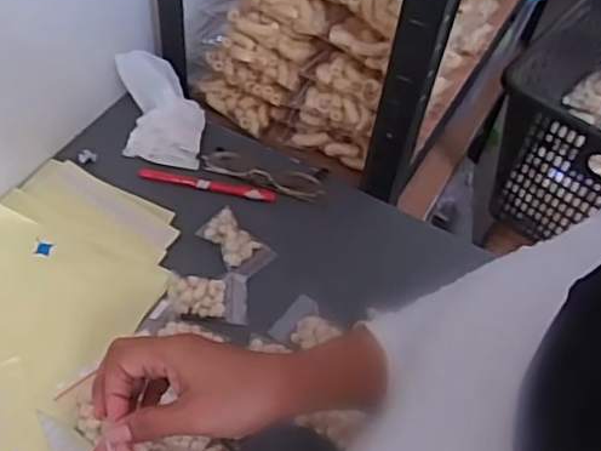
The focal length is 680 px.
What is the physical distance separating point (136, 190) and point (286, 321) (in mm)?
218

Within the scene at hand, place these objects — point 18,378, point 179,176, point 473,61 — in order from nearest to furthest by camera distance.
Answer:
point 18,378
point 179,176
point 473,61

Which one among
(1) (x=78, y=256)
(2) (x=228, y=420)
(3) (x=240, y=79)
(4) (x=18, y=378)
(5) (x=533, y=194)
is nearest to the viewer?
(2) (x=228, y=420)

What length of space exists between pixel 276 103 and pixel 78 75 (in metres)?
0.224

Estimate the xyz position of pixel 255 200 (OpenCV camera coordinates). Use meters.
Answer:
(-0.048, -0.026, 0.701)

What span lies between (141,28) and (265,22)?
136mm

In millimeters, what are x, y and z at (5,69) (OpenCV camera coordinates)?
(-316, -167, 706)

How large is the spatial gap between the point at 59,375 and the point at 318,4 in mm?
449

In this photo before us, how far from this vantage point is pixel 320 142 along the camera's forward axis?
0.770 meters

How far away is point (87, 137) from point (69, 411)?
32.3 centimetres

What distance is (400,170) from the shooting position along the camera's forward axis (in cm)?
72.7

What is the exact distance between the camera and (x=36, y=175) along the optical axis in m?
0.692

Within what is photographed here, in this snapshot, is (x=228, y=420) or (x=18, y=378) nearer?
(x=228, y=420)

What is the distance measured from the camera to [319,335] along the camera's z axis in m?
0.592

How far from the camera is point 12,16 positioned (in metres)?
0.695

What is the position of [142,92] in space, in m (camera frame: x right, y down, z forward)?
(-0.176, -0.148, 0.748)

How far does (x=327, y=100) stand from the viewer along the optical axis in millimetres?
733

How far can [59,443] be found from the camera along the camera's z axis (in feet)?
1.727

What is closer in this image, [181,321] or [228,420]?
[228,420]

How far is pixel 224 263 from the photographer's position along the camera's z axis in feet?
2.125

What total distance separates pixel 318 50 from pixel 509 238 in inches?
24.28

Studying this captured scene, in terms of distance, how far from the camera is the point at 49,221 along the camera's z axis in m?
0.662

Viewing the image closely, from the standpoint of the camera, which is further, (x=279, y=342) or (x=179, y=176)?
(x=179, y=176)
